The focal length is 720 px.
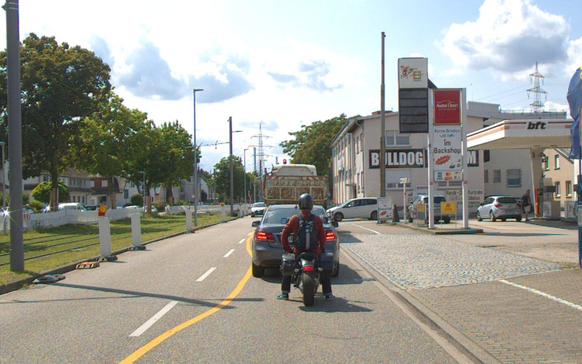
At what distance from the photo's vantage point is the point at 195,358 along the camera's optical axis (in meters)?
7.18

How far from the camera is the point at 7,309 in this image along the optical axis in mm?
11596

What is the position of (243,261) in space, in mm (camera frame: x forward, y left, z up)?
(18936, 1254, -2003)

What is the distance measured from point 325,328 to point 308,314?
4.04 feet

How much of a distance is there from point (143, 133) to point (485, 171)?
103 ft

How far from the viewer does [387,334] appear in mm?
8463

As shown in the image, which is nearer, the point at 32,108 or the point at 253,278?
the point at 253,278

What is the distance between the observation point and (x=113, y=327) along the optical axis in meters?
9.14

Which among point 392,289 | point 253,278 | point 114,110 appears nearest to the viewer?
point 392,289

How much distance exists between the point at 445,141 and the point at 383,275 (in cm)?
1784

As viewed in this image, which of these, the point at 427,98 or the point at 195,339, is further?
the point at 427,98

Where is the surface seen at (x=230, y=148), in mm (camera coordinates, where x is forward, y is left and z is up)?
(76470, 6356, 3413)

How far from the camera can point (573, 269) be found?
14.1 m

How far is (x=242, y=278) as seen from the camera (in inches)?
588

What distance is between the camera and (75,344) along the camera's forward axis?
8221mm

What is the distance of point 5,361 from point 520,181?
63609mm

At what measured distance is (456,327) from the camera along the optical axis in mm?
8496

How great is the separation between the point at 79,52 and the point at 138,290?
3708 centimetres

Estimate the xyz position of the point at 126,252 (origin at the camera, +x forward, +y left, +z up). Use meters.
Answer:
(24.45, 5.51, -2.27)

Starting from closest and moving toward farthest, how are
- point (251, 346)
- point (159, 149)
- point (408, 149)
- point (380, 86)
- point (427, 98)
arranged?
point (251, 346), point (427, 98), point (380, 86), point (408, 149), point (159, 149)

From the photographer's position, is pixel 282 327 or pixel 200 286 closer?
pixel 282 327

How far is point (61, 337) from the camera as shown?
870 centimetres

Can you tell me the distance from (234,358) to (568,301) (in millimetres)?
5283
